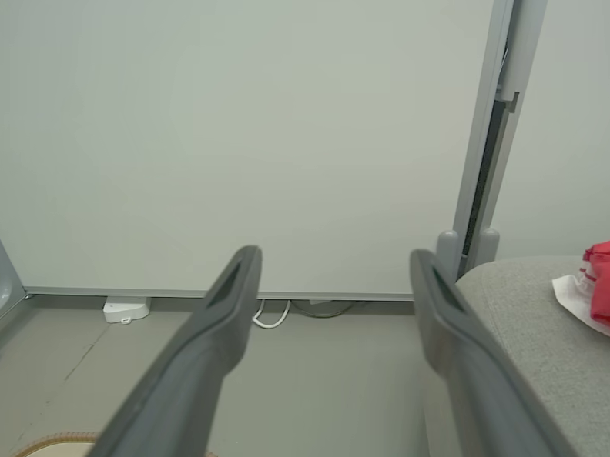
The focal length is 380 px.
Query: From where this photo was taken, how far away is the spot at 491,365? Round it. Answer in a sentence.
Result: The image puts the spot at 491,365 at a depth of 7 cm.
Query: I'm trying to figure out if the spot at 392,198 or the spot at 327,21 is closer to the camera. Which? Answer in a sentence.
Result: Of the spot at 392,198 and the spot at 327,21, the one in front from the camera's view is the spot at 327,21.
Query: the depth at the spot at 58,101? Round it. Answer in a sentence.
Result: From the viewpoint of this photo, the spot at 58,101 is 67 cm away.
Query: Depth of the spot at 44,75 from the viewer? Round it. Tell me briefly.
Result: The spot at 44,75 is at a depth of 65 cm.
